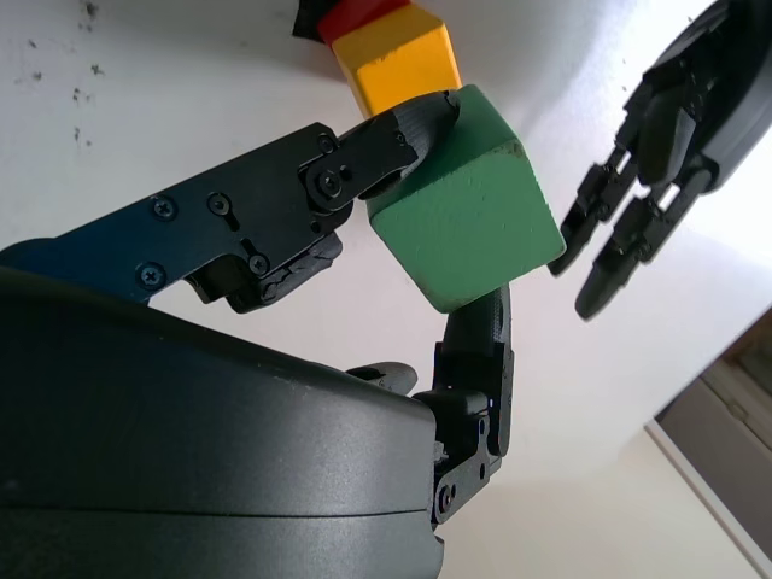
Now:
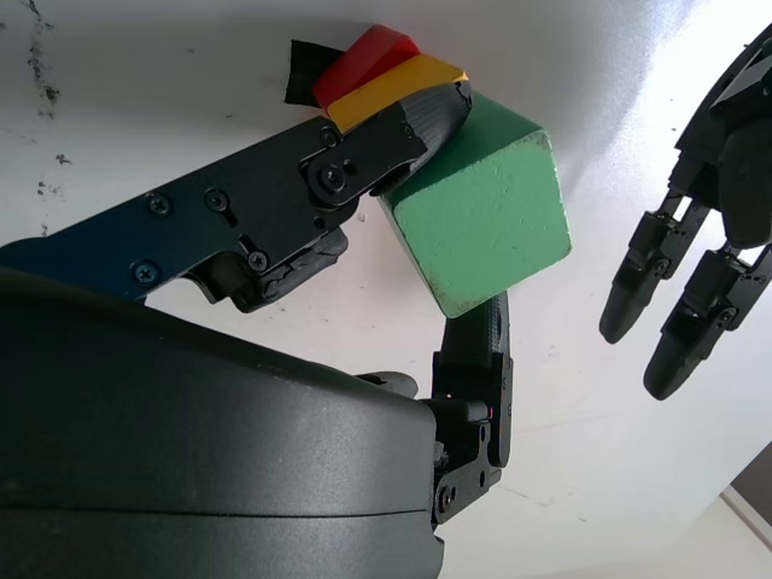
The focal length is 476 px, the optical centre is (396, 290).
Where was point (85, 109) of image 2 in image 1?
[119, 26]
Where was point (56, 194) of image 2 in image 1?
[88, 101]
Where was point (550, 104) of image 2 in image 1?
[518, 56]
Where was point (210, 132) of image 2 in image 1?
[226, 56]
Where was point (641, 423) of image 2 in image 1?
[579, 351]
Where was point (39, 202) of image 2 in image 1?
[73, 107]
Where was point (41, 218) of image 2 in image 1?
[74, 123]
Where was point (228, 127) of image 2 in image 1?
[242, 53]
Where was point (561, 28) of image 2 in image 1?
out of view
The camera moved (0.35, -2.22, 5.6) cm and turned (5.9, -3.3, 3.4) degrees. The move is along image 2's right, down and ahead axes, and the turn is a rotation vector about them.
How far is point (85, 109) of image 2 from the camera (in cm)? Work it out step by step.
In image 1: (119, 26)
Lens distortion: small
Corrected for the turn = (119, 26) rotated by (-5.9, 3.3, -3.4) degrees = (154, 108)
Parallax in x = 154 − 85 = 69 px
Pixels from centre = 154 − 396 = -242 px
Depth = (focal length × move right − pixels from centre × move ahead) / parallax = (476 × 0.35 − (-242) × 5.6) / 69 = (166.6 − (-1355.2)) / 69 = 1521.8 / 69 = 22.1 cm
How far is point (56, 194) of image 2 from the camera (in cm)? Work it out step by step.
In image 1: (88, 101)
Lens distortion: small
Corrected for the turn = (88, 101) rotated by (-5.9, 3.3, -3.4) degrees = (126, 177)
Parallax in x = 126 − 56 = 70 px
Pixels from centre = 126 − 396 = -270 px
Depth = (focal length × move right − pixels from centre × move ahead) / parallax = (476 × 0.35 − (-270) × 5.6) / 70 = (166.6 − (-1512)) / 70 = 1678.6 / 70 = 24.0 cm
